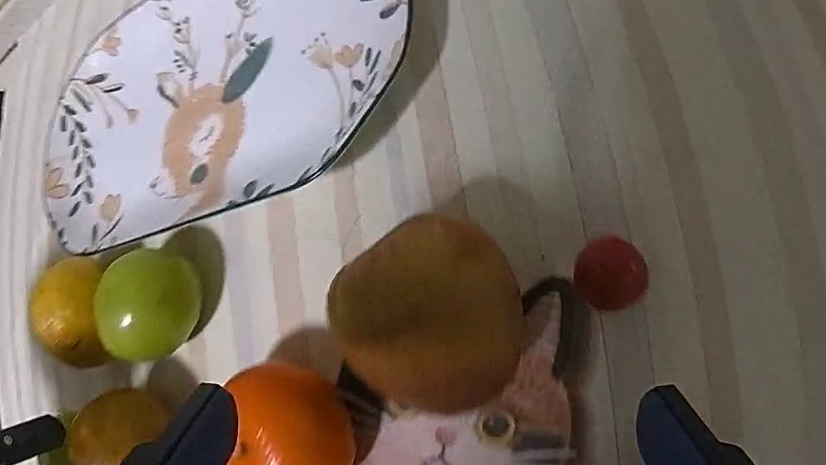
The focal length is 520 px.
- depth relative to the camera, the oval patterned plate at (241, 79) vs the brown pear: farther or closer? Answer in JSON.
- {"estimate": "farther"}
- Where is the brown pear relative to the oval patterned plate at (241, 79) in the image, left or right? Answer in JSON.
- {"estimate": "right"}
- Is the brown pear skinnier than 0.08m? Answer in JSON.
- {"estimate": true}
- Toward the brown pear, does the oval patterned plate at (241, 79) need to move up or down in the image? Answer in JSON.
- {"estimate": "down"}
